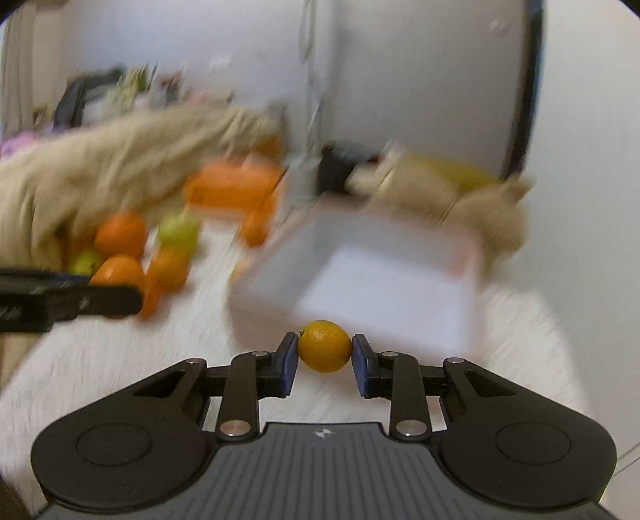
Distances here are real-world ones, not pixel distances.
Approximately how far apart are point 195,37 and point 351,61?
3.700 feet

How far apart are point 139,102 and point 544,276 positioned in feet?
7.815

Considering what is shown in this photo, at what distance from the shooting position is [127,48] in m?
1.509

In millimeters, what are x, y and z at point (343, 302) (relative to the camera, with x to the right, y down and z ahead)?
(21, 35, 313)

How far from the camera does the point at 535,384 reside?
0.220 metres

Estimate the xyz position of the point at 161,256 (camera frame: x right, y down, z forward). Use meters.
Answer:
(-0.178, -0.014, 0.293)

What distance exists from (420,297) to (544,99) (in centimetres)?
77.8

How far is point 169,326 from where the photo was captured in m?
0.267

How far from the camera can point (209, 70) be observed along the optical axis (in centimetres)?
160.2

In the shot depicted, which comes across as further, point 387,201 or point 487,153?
point 487,153

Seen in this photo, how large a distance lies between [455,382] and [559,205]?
29.38 inches

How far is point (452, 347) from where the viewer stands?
26.3 cm

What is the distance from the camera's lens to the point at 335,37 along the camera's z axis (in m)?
1.380

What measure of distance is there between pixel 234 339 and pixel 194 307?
76 mm

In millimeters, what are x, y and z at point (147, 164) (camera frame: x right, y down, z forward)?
(-298, -177, 418)

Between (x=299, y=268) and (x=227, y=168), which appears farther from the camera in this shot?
(x=227, y=168)

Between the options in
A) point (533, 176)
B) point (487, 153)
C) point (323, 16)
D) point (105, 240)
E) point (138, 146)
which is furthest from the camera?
point (487, 153)

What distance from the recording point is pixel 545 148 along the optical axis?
0.611 metres

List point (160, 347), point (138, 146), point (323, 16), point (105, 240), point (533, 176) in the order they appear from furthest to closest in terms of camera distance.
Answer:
point (323, 16), point (533, 176), point (138, 146), point (105, 240), point (160, 347)

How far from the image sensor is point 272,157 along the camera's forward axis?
2.831ft

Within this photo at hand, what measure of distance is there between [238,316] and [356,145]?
175.5 cm

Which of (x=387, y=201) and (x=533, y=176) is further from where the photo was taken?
(x=533, y=176)

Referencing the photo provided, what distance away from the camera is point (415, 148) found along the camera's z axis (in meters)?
1.694
